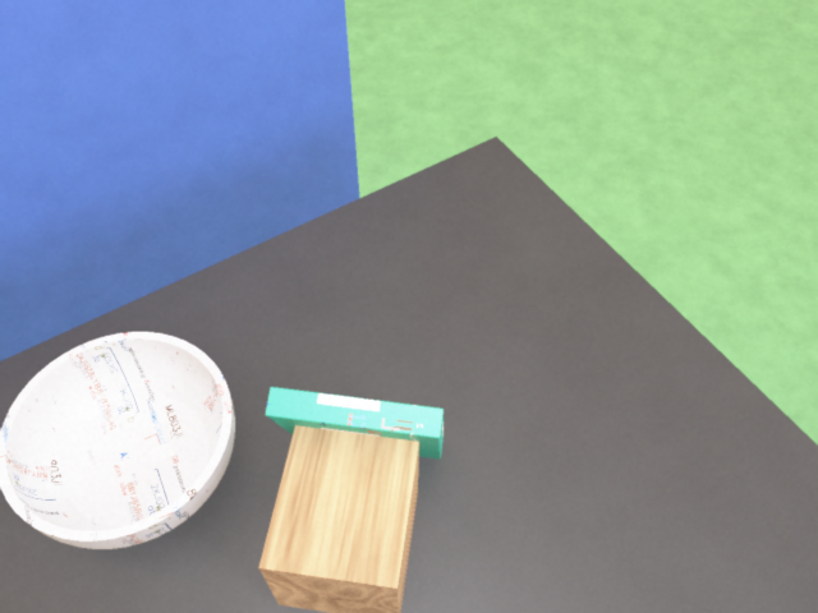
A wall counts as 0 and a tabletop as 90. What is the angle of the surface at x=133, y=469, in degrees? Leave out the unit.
90
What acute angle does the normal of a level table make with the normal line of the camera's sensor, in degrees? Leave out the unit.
36
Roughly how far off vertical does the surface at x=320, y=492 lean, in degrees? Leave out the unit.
90
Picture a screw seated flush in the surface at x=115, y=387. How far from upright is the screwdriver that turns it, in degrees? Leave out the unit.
49
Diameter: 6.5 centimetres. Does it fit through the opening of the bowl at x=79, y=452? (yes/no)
Yes.
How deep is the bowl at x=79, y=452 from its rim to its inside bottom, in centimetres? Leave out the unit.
4.1
